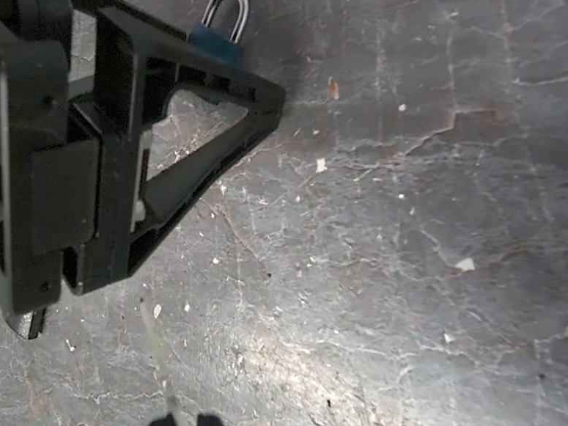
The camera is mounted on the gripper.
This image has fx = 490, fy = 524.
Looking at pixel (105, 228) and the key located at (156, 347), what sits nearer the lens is pixel (105, 228).
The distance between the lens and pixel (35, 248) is 0.105 m.
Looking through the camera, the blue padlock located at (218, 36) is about 0.191 m away.
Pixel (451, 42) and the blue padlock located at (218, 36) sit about 0.085 m from each other.
